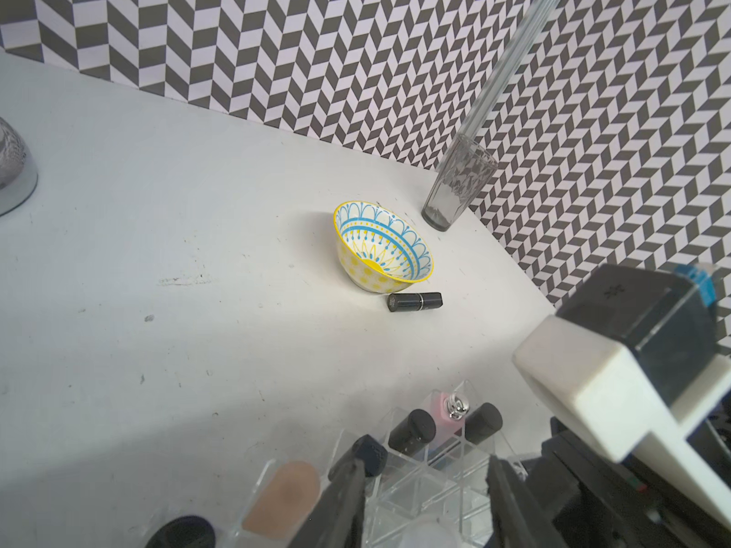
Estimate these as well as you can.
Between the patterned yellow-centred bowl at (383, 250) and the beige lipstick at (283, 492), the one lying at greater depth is the patterned yellow-centred bowl.
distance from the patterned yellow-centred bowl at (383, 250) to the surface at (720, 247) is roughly 0.556 m
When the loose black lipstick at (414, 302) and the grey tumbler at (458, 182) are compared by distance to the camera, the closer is the loose black lipstick.
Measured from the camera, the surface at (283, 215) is 0.389 m away.
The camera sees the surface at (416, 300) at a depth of 0.360 m.
